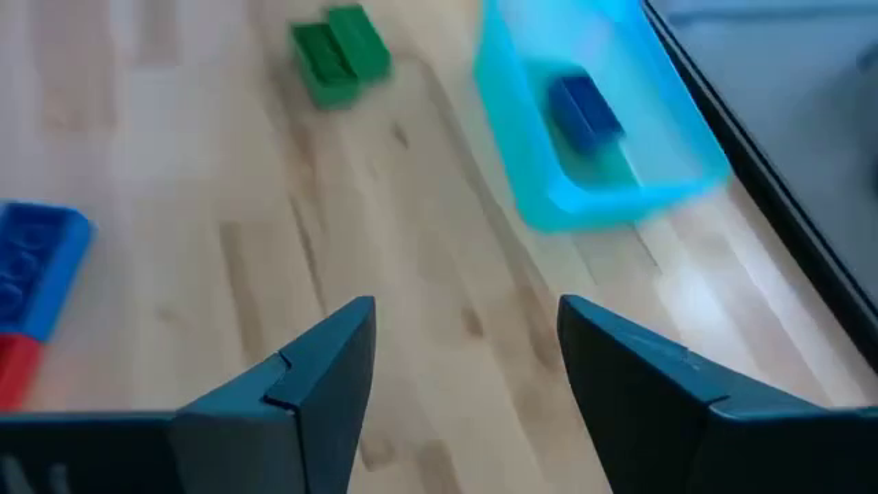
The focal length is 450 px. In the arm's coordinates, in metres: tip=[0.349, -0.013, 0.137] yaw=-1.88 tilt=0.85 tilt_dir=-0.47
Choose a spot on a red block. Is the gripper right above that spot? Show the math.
Red block: at (25, 351)
Where the gripper would land: (407, 405)
Offset right in the picture ≈ -0.176 m
Offset up in the picture ≈ 0.014 m
Picture right, in the arm's axes = (cos(yaw), sin(yaw)) = (cos(-1.88), sin(-1.88)) = (-0.304, -0.953)
Picture up, in the arm's axes = (-sin(yaw), cos(yaw)) = (0.953, -0.304)
Move = offset right * picture right + offset up * picture up = -0.176 * (-0.304, -0.953) + 0.014 * (0.953, -0.304) = (0.067, 0.163) m
Target = tip + move = (0.349, -0.013) + (0.067, 0.163) = (0.416, 0.150) m
Distance to move = sqrt(0.067^2 + 0.163^2) = 0.176 m
Lined up (within 0.02 m)? 0.176 >= 0.02, so no
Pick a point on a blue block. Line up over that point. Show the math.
Blue block: at (44, 231)
Where the gripper would land: (407, 405)
Offset right in the picture ≈ -0.184 m
Offset up in the picture ≈ 0.071 m
Picture right, in the arm's axes = (cos(yaw), sin(yaw)) = (cos(-1.88), sin(-1.88)) = (-0.304, -0.953)
Picture up, in the arm's axes = (-sin(yaw), cos(yaw)) = (0.953, -0.304)
Move = offset right * picture right + offset up * picture up = -0.184 * (-0.304, -0.953) + 0.071 * (0.953, -0.304) = (0.124, 0.154) m
Target = tip + move = (0.349, -0.013) + (0.124, 0.154) = (0.473, 0.141) m
Distance to move = sqrt(0.124^2 + 0.154^2) = 0.198 m
Lined up to begin with (within 0.02 m)? 0.198 >= 0.02, so no
